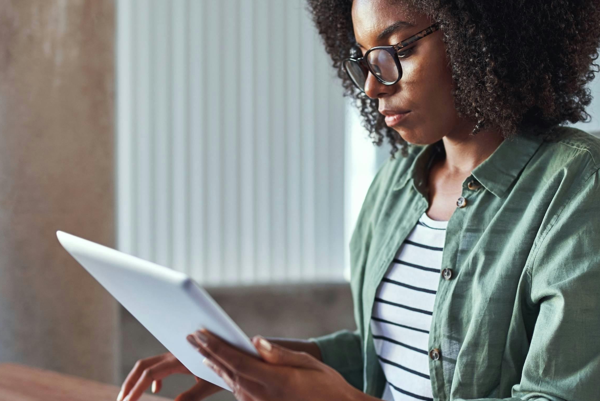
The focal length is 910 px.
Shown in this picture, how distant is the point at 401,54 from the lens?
137cm

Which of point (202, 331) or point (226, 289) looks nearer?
point (202, 331)

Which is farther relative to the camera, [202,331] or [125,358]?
[125,358]

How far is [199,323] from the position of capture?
2.56 ft

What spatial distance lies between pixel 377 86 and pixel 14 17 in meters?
1.53

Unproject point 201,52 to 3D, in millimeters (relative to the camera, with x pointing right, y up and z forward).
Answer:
(-398, 599, 3726)

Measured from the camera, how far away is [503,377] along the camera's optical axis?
123 centimetres

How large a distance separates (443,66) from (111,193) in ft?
5.24

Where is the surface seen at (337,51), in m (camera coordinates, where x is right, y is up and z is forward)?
(0.07, 0.29, 1.75)

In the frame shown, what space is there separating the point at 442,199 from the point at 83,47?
1.51 metres

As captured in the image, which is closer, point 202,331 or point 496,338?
point 202,331

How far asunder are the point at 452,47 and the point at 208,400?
0.81 meters

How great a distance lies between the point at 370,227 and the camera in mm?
1639

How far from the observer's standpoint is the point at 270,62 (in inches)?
155

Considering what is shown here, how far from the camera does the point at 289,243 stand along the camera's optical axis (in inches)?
158

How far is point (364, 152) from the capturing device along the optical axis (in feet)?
14.3

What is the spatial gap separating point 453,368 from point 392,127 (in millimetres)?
373

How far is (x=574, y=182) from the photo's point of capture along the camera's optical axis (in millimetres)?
1212

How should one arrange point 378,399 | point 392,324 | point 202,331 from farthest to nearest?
point 392,324 → point 378,399 → point 202,331

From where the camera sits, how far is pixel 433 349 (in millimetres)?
1315

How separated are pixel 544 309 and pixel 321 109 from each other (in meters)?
3.03

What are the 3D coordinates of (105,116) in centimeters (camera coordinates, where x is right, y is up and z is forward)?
(-58, 25, 271)

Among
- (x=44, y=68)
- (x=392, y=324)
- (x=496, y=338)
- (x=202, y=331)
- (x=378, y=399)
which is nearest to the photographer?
(x=202, y=331)
